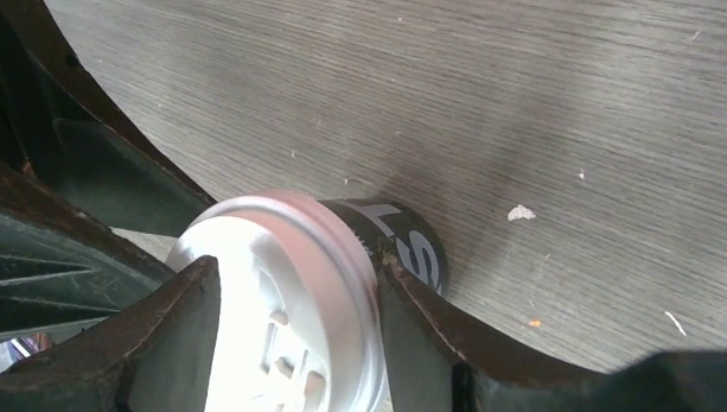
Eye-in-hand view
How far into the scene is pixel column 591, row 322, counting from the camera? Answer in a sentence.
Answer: The camera is separated from pixel column 591, row 322 by 209mm.
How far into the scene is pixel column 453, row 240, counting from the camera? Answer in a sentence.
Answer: The camera is separated from pixel column 453, row 240 by 231mm.
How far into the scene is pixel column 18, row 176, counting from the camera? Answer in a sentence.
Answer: The camera is separated from pixel column 18, row 176 by 132mm.
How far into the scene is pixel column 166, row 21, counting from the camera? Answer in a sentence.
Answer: The camera is separated from pixel column 166, row 21 by 298mm.
